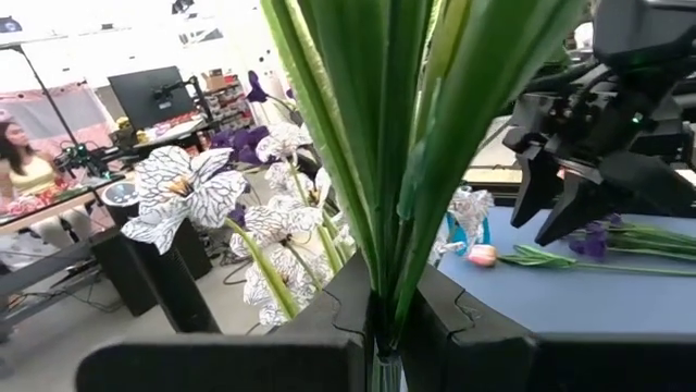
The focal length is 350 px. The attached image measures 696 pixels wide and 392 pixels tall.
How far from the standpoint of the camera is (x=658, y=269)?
1.426 feet

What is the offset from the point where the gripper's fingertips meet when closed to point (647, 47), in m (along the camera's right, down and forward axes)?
(0.198, -0.126, 0.135)

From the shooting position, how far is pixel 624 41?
25.2cm

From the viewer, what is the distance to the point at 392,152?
6.9 centimetres

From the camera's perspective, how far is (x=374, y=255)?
0.252 ft

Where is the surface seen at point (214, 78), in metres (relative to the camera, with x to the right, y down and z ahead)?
(-2.292, -2.019, 5.893)

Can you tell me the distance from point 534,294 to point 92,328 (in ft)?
9.121

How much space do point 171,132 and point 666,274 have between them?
327.0 cm

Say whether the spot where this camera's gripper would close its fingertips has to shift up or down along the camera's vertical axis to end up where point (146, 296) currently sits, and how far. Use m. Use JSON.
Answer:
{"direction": "down", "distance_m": 0.633}

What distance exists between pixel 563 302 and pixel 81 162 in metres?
3.164

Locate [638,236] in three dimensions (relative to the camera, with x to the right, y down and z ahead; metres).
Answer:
(0.385, 0.050, 0.466)

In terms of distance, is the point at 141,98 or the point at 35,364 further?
the point at 141,98

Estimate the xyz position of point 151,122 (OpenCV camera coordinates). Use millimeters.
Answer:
(-1633, -627, 2863)

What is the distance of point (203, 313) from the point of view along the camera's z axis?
131.4 centimetres

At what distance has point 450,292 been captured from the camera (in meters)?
0.074

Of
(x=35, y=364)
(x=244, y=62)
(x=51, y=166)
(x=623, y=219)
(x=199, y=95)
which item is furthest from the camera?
(x=244, y=62)

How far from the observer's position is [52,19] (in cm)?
402.1

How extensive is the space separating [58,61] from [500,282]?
486.4 centimetres

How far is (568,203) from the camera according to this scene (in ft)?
1.023

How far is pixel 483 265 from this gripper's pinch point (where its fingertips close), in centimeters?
47.2

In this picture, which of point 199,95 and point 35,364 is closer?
point 35,364

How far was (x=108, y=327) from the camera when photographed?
7.461ft

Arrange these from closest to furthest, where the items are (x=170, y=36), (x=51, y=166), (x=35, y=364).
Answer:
1. (x=35, y=364)
2. (x=51, y=166)
3. (x=170, y=36)

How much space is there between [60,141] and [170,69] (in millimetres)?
1117

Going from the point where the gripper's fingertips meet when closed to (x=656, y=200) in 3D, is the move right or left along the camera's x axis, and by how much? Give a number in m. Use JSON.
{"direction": "right", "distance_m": 0.214}

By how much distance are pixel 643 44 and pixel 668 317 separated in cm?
30.2

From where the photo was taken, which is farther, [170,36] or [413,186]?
[170,36]
